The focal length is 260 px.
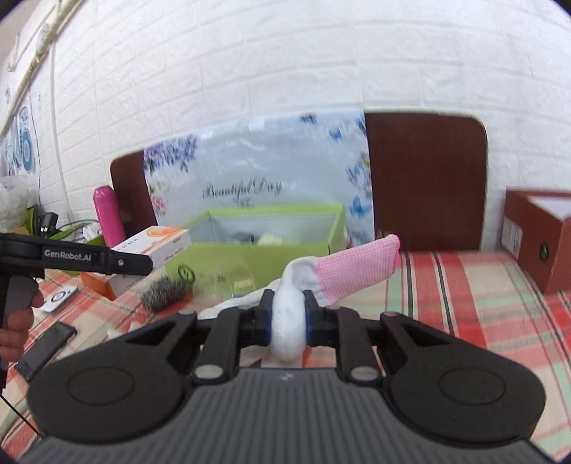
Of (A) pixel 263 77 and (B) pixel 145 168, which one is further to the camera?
(B) pixel 145 168

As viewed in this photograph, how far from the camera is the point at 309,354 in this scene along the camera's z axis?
268 mm

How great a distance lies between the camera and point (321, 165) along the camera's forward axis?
17.04 inches

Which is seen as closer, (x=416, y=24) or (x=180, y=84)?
(x=416, y=24)

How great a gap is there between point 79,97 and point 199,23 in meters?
0.509

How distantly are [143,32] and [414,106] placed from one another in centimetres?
63.3

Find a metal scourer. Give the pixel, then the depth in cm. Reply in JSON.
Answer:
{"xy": [161, 293], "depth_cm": 36.1}

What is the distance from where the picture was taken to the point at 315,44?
0.376m

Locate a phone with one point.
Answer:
[46, 350]

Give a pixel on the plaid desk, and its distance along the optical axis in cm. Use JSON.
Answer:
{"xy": [464, 307], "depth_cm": 27.4}

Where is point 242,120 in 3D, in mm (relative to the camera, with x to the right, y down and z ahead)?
(-82, -209, 466)

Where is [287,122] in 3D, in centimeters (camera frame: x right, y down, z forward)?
(0.3, -18.4, 42.5)

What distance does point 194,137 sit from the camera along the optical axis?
0.486 meters

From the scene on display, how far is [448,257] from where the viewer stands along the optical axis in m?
0.379

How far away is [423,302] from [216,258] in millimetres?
289

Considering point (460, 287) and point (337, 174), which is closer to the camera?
point (460, 287)

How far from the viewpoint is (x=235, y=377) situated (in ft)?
0.183

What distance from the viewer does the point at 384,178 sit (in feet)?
1.344

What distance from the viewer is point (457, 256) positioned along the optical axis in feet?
1.238

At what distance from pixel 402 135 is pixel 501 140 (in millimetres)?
199

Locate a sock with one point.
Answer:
(343, 271)
